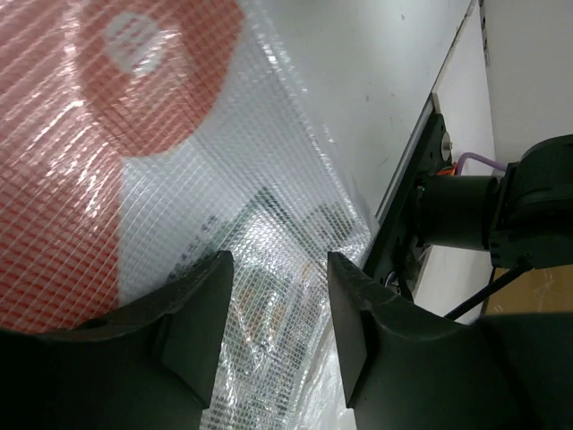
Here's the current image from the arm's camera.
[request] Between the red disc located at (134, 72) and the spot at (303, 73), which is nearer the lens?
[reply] The red disc located at (134, 72)
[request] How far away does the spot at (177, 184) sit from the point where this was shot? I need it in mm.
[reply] 127 mm
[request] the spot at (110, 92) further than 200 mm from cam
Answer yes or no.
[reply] No
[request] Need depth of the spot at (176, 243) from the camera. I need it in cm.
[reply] 12.9 cm
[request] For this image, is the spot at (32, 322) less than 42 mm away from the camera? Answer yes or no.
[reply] No
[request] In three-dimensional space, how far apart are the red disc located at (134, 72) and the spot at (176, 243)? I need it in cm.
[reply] 5.9 cm
